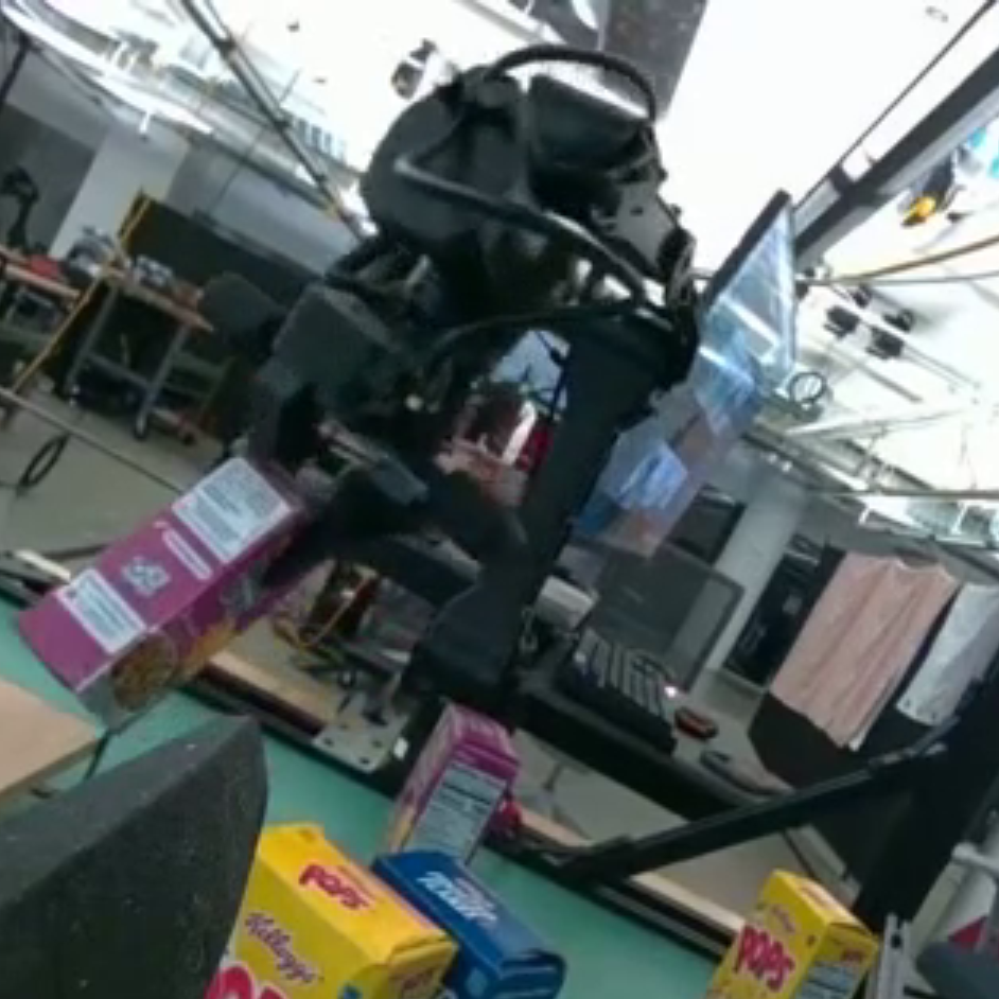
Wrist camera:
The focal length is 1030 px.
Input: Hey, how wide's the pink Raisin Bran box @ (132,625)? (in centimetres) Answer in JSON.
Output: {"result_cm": 6.2}
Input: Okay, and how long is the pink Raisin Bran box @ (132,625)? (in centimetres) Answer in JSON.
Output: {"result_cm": 11.9}
